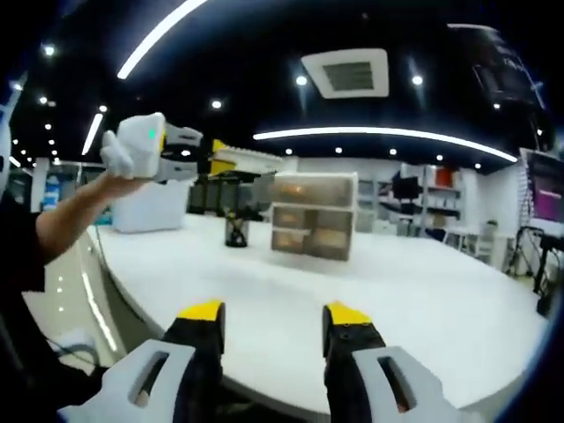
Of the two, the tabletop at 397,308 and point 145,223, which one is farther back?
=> Point 145,223.
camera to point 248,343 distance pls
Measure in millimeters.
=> Roughly 158 mm.
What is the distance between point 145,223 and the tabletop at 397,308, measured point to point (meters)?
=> Roughly 0.873 m.
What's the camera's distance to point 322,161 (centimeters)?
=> Roughly 553.7 cm.
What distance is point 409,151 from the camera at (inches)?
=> Roughly 156.8 in.
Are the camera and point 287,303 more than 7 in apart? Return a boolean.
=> True
